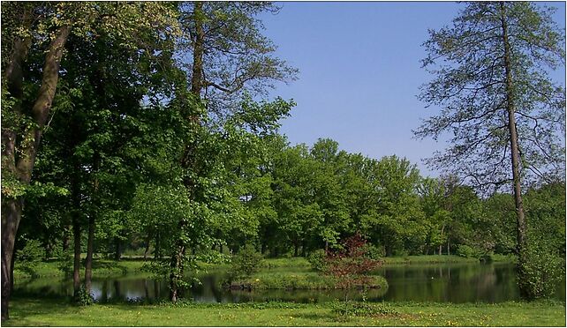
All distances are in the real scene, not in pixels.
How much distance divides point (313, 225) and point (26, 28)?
1541 inches

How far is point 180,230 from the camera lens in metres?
16.1

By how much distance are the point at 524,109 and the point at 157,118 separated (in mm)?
11717

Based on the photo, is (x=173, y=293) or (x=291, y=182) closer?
(x=173, y=293)

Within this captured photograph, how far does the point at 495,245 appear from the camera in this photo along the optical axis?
17.7 meters

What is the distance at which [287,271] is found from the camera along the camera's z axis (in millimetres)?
41062

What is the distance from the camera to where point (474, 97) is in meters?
18.3

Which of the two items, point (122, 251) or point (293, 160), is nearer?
point (293, 160)

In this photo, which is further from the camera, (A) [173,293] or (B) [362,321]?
(A) [173,293]

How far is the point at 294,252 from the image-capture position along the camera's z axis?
5425 centimetres

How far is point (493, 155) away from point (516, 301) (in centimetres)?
488

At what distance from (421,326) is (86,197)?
10.4 meters

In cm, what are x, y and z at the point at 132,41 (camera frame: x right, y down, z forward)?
(-371, -304, 1316)

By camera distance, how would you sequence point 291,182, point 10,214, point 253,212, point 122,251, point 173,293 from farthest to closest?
point 122,251
point 291,182
point 253,212
point 173,293
point 10,214

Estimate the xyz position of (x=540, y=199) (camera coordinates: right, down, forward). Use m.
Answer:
(8.09, 1.13, 16.83)

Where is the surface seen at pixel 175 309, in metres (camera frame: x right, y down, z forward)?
(-2.87, 3.88, 14.16)

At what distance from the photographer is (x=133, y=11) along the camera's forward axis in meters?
10.9

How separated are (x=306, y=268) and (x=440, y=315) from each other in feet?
105

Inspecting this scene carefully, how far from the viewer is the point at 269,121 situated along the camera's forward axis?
15734mm

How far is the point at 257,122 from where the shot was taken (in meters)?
15.7

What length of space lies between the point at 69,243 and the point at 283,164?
2047 centimetres

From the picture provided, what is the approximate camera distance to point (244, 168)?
4500 cm

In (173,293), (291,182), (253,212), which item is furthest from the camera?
(291,182)
